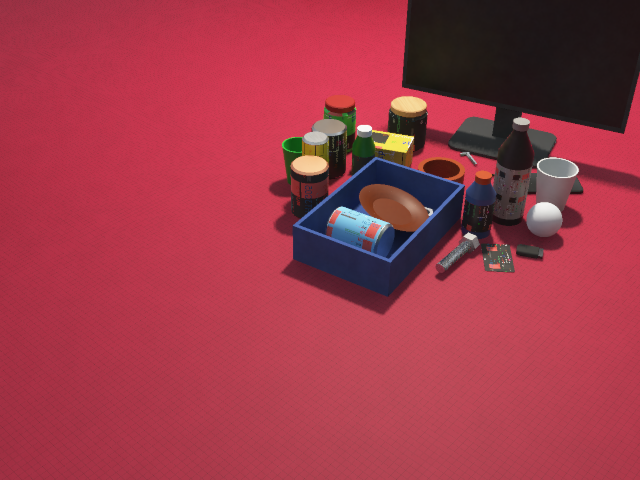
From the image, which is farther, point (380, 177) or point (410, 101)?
point (410, 101)

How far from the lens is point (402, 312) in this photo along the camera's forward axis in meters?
1.372

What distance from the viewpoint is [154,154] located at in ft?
5.936

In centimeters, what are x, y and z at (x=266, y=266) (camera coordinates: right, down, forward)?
(-9.8, 4.8, 147.5)

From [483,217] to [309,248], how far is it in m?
0.339

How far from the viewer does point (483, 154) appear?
180.5cm

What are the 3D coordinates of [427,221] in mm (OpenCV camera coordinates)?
(195, -34, 1464)

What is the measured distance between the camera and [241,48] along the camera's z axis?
2315 mm

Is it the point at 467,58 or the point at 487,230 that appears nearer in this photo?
the point at 487,230

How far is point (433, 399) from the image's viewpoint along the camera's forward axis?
1210 mm

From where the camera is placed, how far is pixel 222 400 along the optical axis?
1205 mm

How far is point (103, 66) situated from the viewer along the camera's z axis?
7.230 ft

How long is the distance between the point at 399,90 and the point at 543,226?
71.3cm

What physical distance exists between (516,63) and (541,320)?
64.7 cm

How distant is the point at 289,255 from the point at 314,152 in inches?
8.82

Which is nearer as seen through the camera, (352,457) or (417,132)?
(352,457)

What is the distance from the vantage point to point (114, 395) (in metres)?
1.211
